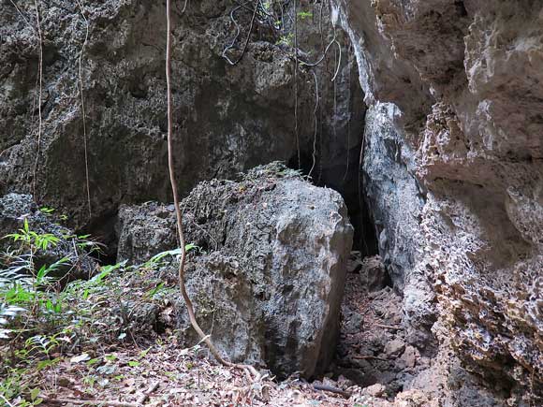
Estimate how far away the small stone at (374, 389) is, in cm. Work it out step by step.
Edge pixels: (363, 389), (385, 389)
Physical size: about 15.4 cm
Size in the image = 385 - 363 = 22 px
Focal length: about 460 px
Distance from the camera = focal length * physical size / size in the image = 460 * 15.4 / 22 = 322.0 cm
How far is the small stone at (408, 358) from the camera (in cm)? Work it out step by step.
Edge pixels: (407, 345), (407, 368)
Physical size: about 20.0 cm
Size in the image = 368 - 345 = 23 px
Distance from the camera = focal length * physical size / size in the image = 460 * 20.0 / 23 = 400.0 cm
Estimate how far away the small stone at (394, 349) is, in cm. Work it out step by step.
Edge pixels: (384, 348), (405, 348)
Physical size: about 19.5 cm
Size in the image = 405 - 384 = 21 px
Distance from the camera = focal length * physical size / size in the image = 460 * 19.5 / 21 = 427.1 cm
